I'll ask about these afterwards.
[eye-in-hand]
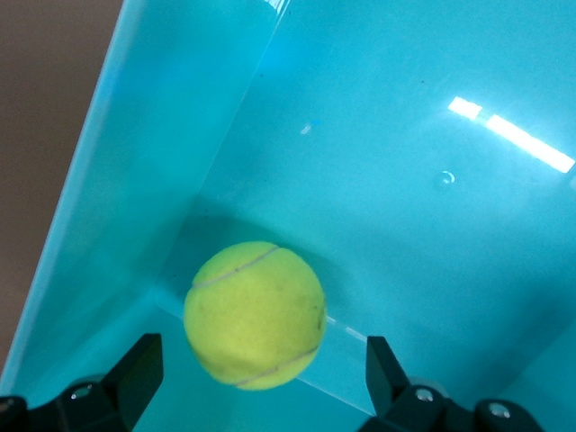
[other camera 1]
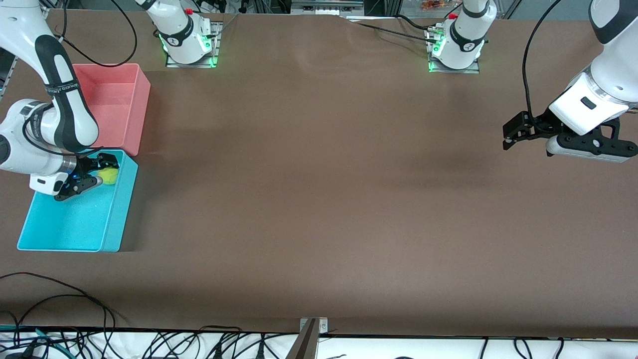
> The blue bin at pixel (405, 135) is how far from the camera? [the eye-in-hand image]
16.8 centimetres.
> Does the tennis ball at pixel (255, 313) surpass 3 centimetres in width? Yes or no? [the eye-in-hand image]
Yes.
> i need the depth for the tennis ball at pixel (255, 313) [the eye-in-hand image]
14.2 centimetres.
